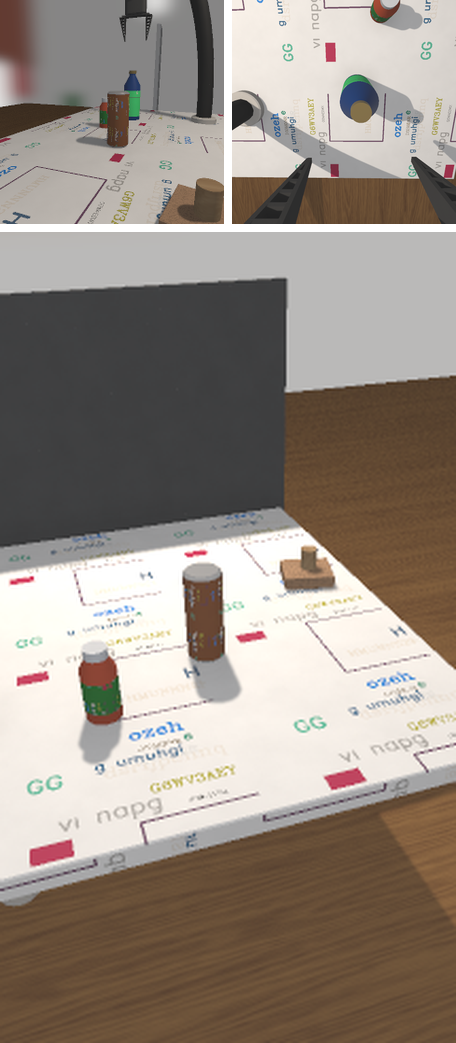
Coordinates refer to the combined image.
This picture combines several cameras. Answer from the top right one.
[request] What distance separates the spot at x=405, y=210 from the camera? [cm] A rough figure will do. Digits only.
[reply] 136
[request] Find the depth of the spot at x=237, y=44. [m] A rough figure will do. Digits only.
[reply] 0.42
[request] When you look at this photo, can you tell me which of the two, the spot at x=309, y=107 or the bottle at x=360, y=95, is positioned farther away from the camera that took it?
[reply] spot at x=309, y=107
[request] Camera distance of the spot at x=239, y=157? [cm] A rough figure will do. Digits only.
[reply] 51
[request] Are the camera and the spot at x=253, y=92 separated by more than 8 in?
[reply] Yes
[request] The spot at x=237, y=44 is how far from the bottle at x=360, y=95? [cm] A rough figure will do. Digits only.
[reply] 33
